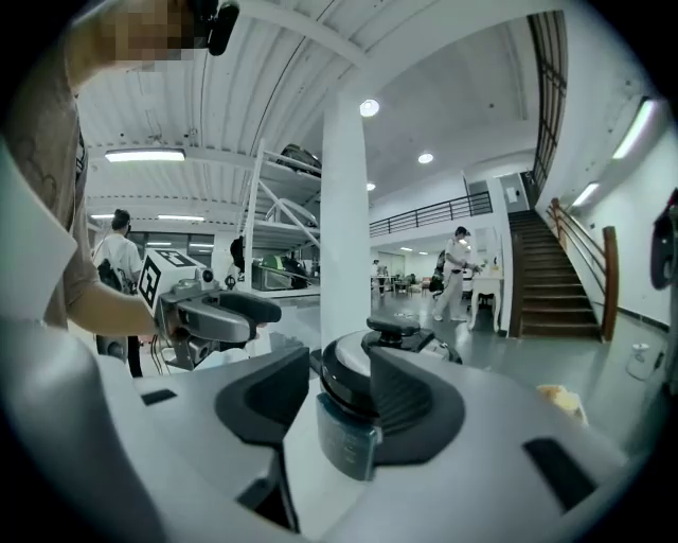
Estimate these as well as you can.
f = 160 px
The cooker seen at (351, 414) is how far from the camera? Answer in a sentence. The distance between the lens and the cooker seen at (351, 414) is 163 mm.
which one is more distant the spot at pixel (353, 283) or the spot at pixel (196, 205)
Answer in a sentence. Measured from the camera, the farther of the spot at pixel (353, 283) and the spot at pixel (196, 205) is the spot at pixel (196, 205).
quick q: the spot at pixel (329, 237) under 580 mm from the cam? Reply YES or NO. NO
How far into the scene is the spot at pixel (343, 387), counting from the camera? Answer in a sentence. In camera coordinates, the spot at pixel (343, 387) has a depth of 180 mm.
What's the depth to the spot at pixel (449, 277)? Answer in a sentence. The spot at pixel (449, 277) has a depth from the camera of 2363 mm.
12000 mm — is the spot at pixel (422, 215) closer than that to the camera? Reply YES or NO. YES
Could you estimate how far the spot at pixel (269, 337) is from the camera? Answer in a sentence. In camera coordinates, the spot at pixel (269, 337) has a depth of 937 mm.
